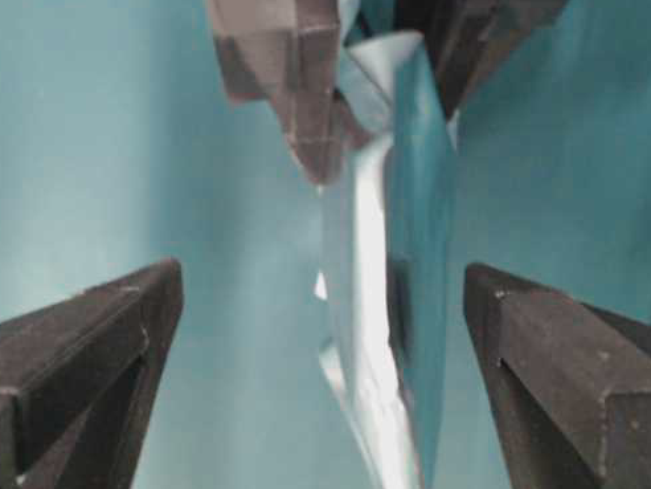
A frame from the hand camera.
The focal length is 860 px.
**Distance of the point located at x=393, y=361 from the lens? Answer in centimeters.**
I'd estimate 16.4 cm.

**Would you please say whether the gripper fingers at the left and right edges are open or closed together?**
They are open, with a gap between them.

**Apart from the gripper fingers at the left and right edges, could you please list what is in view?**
Shiny strip-like item, dark angular parts, teal surface

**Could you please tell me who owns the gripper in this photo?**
Sorry, I can't tell.

